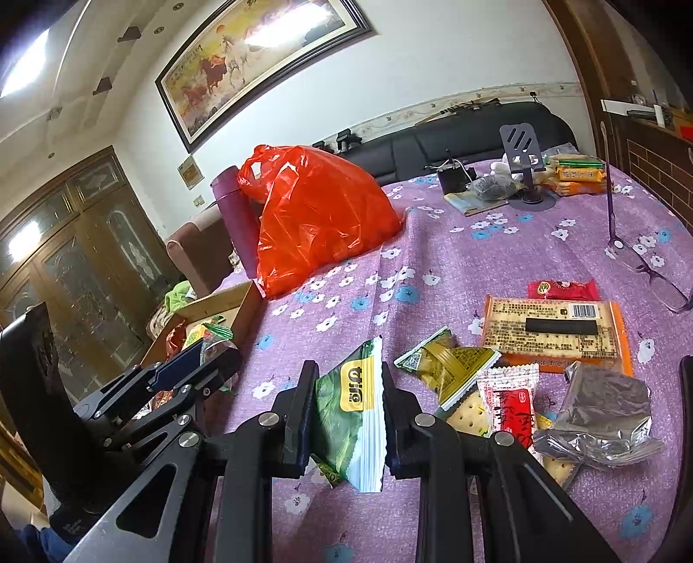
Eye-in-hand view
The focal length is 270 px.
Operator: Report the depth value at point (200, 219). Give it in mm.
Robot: 1358 mm
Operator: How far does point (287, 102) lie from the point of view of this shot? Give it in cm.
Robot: 148.4 cm
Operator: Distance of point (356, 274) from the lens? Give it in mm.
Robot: 359 mm
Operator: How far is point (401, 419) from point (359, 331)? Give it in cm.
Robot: 18.9 cm
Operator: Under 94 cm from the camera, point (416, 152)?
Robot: nope
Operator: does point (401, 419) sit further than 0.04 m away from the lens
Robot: yep
